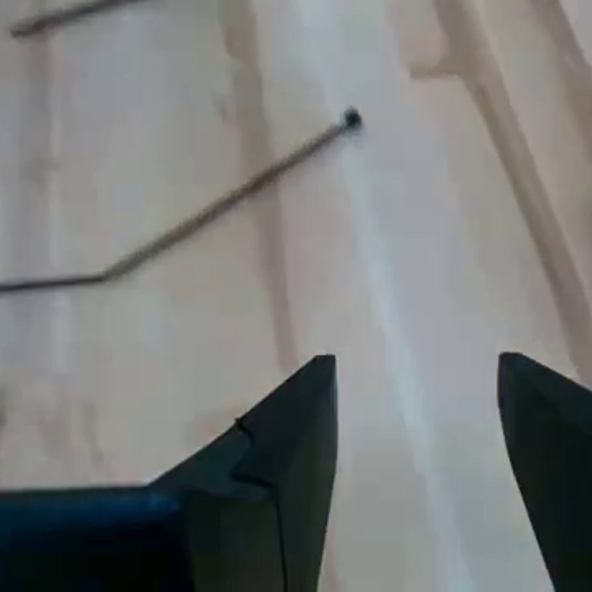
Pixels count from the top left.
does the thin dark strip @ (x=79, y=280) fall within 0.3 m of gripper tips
Yes
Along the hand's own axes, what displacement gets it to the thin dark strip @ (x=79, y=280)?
Left 0.141 m / down 0.021 m / forward 0.124 m
